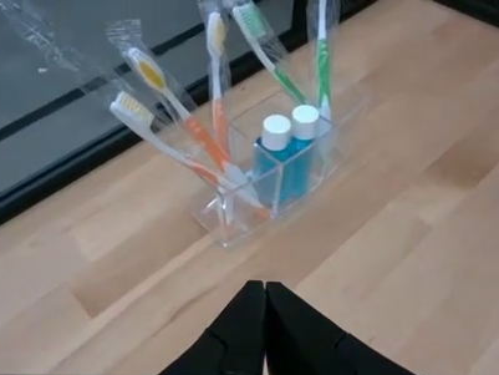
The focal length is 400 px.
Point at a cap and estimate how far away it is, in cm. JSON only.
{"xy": [304, 112], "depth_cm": 33.6}
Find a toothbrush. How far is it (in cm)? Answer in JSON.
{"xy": [215, 26], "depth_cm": 31.0}
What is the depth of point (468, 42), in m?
0.548
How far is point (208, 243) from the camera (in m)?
0.381
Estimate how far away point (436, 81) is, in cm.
50.5
